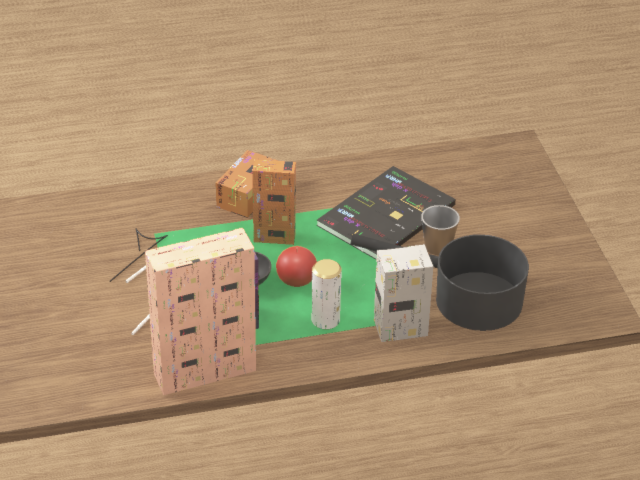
* **distant one of the box seen at [202, 310], the cup seen at [439, 227]:** cup
* **distant one of the can seen at [326, 294], the point at [354, 147]:** point at [354, 147]
* **distant one of the point at [230, 312], the point at [366, 211]:** point at [366, 211]
* **distant one of the point at [323, 143], the book seen at [384, 210]:** point at [323, 143]
* **distance from camera to the point at [426, 243] (m):** 3.17
* **the point at [378, 313] camera range (m):** 2.97
